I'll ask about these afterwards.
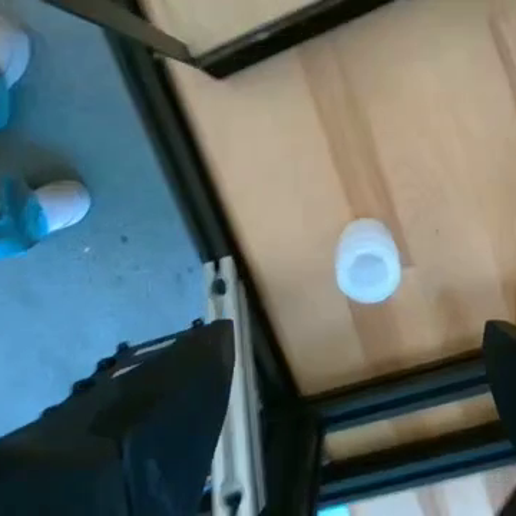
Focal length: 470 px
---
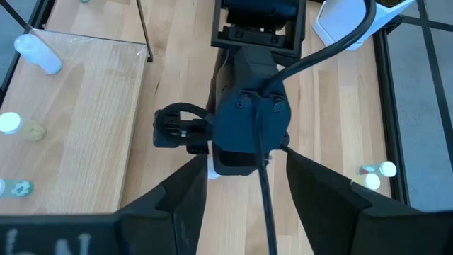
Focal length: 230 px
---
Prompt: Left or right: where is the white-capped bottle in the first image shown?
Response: Right.

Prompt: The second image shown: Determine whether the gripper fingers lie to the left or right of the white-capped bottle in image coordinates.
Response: Right.

